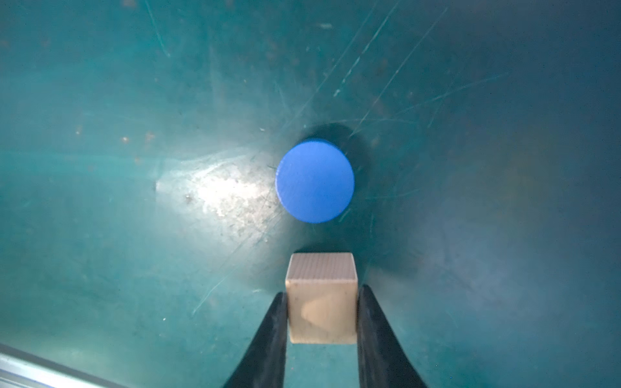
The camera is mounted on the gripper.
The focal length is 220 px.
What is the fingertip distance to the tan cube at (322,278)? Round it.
About 2 cm.

